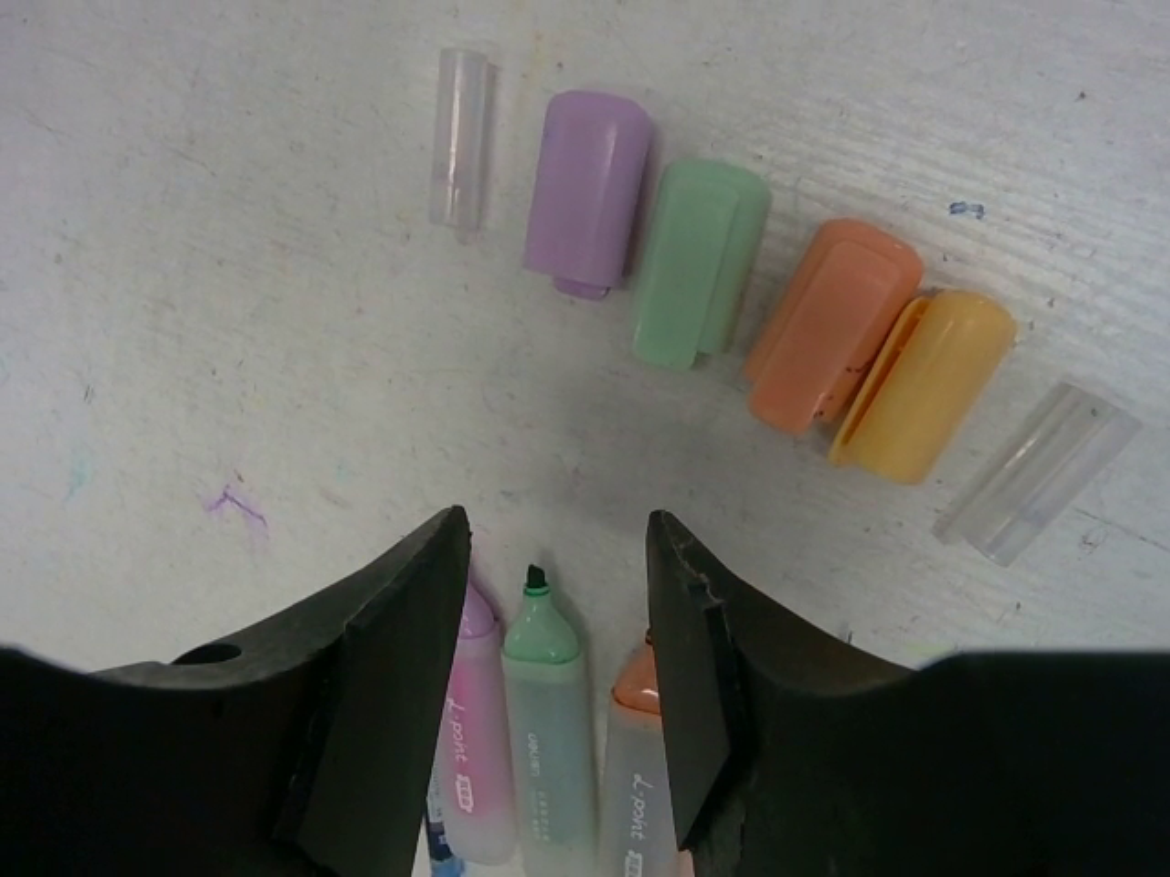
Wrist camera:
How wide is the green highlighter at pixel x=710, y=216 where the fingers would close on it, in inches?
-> 0.9 inches.
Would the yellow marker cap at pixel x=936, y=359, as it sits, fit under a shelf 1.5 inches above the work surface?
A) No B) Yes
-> B
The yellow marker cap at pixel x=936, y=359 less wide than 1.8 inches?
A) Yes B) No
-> A
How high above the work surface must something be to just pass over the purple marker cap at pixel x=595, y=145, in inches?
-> 0.7 inches.
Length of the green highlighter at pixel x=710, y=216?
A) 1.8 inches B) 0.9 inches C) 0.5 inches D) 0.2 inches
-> A
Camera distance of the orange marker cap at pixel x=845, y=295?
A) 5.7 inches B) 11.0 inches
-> A
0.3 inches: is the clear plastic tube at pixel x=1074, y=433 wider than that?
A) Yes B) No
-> A
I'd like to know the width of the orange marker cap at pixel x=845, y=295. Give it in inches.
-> 0.9 inches.
